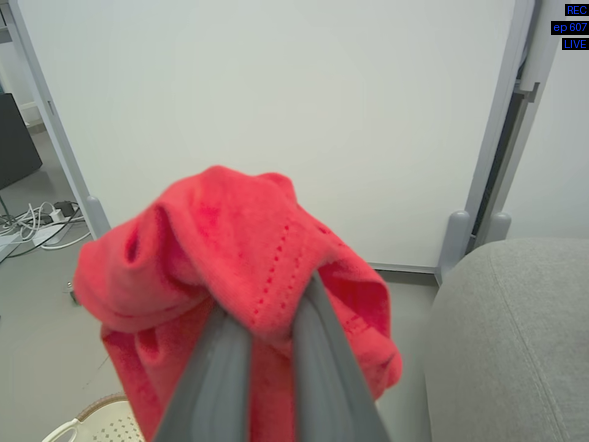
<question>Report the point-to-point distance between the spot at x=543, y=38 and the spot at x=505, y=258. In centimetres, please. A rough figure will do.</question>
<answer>Between the spot at x=543, y=38 and the spot at x=505, y=258, the distance is 38 centimeters.</answer>
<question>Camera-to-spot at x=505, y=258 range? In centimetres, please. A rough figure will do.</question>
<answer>From where the picture was taken, the spot at x=505, y=258 is about 38 centimeters away.</answer>
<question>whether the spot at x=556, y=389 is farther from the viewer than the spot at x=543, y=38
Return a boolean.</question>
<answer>False</answer>
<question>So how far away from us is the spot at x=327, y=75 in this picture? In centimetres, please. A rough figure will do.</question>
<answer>The range from the camera to the spot at x=327, y=75 is 57 centimeters.</answer>
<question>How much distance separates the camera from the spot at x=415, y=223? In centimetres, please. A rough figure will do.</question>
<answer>Seen from the camera, the spot at x=415, y=223 lies at a depth of 70 centimeters.</answer>
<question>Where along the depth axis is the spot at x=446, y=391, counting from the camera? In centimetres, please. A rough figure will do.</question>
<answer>Seen from the camera, the spot at x=446, y=391 lies at a depth of 37 centimeters.</answer>
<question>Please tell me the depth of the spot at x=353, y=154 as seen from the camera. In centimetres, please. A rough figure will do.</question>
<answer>From the viewpoint of this photo, the spot at x=353, y=154 is 64 centimeters away.</answer>
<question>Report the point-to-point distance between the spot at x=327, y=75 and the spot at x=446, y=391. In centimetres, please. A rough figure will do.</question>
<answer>The estimated distance from the spot at x=446, y=391 to the spot at x=327, y=75 is 54 centimeters.</answer>
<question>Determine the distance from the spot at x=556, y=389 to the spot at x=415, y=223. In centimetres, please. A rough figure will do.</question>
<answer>The spot at x=556, y=389 and the spot at x=415, y=223 are 49 centimeters apart.</answer>
